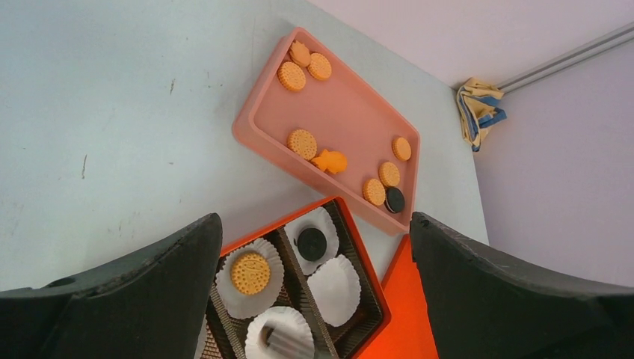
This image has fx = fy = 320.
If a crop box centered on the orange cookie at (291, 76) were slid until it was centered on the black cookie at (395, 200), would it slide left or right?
right

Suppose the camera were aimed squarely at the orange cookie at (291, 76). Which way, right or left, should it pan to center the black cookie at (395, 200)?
right

